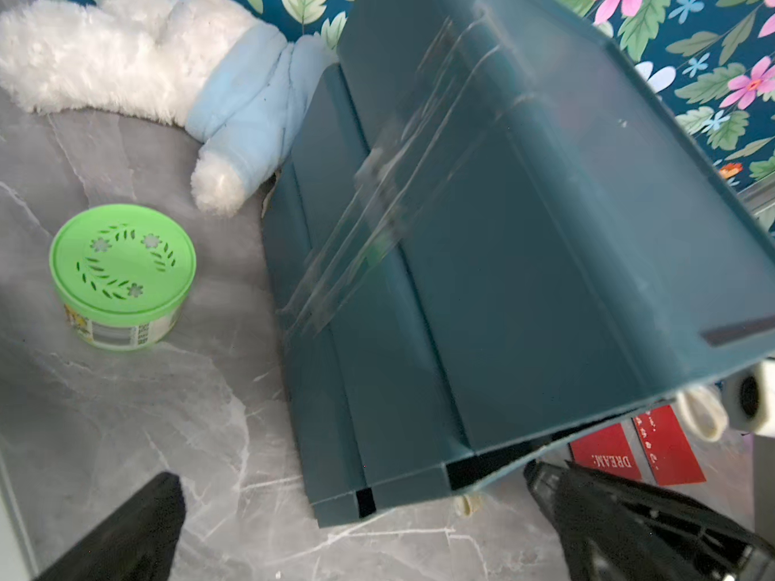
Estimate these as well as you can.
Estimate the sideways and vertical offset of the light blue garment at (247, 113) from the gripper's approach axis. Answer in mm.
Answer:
It's 94mm left and 59mm up.
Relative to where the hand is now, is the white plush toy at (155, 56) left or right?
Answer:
The white plush toy at (155, 56)? left.
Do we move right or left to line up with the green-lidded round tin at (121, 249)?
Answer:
Hmm, left.
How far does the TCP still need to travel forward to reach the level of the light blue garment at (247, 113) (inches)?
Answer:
The light blue garment at (247, 113) is 9.3in ahead.
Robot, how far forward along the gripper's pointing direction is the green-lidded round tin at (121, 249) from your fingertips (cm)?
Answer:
The green-lidded round tin at (121, 249) is 13.2cm ahead.
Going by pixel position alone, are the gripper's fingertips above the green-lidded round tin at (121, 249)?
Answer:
No.
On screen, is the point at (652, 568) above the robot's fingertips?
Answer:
No.
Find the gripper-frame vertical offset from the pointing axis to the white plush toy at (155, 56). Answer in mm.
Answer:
Move the gripper 94mm up.
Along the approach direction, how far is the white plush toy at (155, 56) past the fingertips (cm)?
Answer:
About 25.3cm along the axis.
